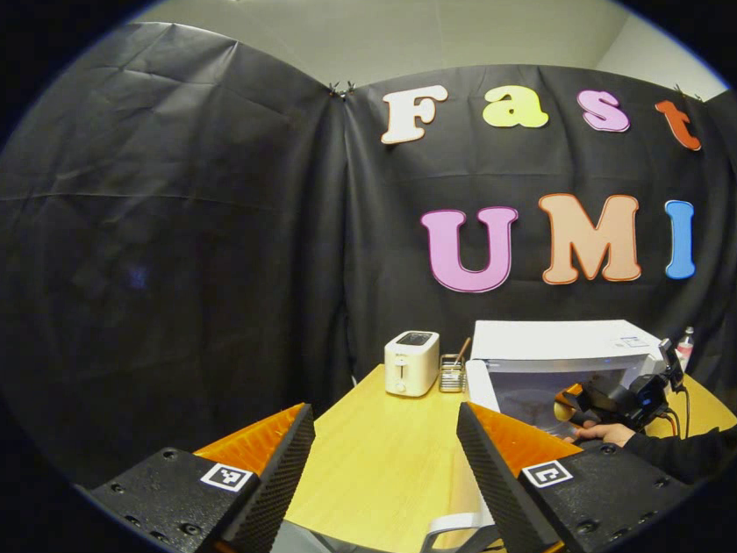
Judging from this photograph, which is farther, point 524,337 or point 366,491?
point 524,337

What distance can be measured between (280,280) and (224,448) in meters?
0.74

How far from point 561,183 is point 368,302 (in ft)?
2.76

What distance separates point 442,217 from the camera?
0.90 meters

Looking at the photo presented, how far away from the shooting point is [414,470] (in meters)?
0.39

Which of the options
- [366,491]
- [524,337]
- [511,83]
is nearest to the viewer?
[366,491]

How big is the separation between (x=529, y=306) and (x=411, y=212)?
0.54m

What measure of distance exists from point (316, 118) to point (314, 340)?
95.9cm

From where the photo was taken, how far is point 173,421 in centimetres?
42.0

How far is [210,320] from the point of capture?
0.57 m

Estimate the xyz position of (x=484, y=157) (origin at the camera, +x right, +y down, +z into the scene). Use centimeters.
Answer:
(39.2, -46.7, 82.6)

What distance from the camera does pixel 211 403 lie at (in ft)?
1.72

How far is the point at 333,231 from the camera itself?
1029 mm

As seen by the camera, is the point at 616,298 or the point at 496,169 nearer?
the point at 616,298

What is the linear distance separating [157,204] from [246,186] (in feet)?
0.90

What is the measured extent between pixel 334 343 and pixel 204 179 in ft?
2.56

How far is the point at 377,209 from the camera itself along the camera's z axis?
103.0cm

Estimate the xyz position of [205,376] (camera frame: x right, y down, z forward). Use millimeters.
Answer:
(-379, 256, 531)

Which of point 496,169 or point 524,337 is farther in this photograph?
point 496,169

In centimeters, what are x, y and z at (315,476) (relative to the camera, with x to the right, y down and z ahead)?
(-10.2, 40.4, 37.6)

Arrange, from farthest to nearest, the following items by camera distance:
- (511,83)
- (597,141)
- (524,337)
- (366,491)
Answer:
(511,83) → (597,141) → (524,337) → (366,491)

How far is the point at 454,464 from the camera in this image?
0.39 metres

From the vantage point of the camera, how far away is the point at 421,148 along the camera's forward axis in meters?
0.94
